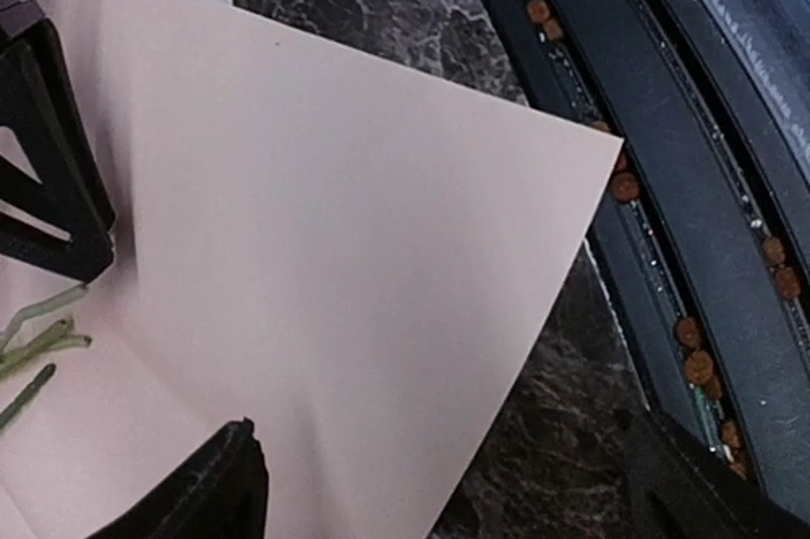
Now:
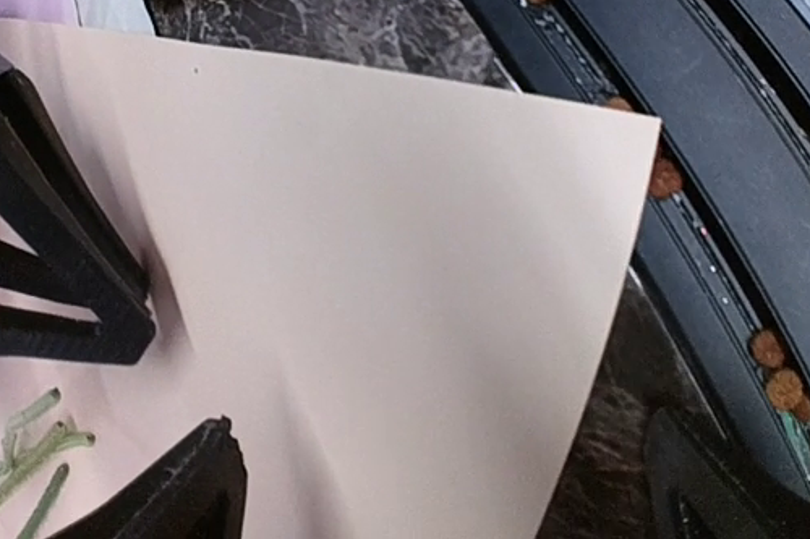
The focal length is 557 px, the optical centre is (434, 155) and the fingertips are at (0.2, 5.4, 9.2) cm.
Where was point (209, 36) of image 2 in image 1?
[281, 17]
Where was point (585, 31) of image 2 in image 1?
[585, 68]
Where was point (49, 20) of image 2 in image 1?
out of view
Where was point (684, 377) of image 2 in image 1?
[617, 339]
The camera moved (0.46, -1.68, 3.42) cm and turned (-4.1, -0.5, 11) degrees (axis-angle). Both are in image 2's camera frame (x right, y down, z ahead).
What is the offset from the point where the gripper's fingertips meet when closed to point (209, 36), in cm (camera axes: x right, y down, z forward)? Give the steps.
Match in image 1: (281, 17)
Lens distortion: too large to triangulate
Depth by eye ≈ 16.5 cm
Right of the camera ≈ -7.2 cm
Down from the camera ≈ -3.8 cm
From the fingertips = (right, down, depth) - fingertips = (-7.2, -3.8, 16.5) - (0.2, 5.4, 9.2) = (-7.4, -9.2, 7.3) cm
Between the fingers? no
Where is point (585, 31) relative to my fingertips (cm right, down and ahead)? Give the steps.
Match in image 1: (585, 68)
Lens distortion: small
With the camera's turn undone = (585, 68) rotated by (4.1, 0.5, -11) degrees = (569, -2)
Disparity in y = -2 - 31 = -33 px
Pixels from centre = -2 - 155 = -157 px
Depth = (focal length * move down - pixels from centre * move ahead) / disparity = (557 * (-1.68) - (-157) * 3.42) / (-33) = (-935.76 - (-536.94)) / (-33) = -398.82 / (-33) = 12.1 cm
Right of the camera ≈ 3.4 cm
Down from the camera ≈ -2.8 cm
From the fingertips = (right, down, depth) - fingertips = (3.4, -2.8, 12.1) - (0.2, 5.4, 9.2) = (3.2, -8.2, 2.9) cm
Between the fingers? no
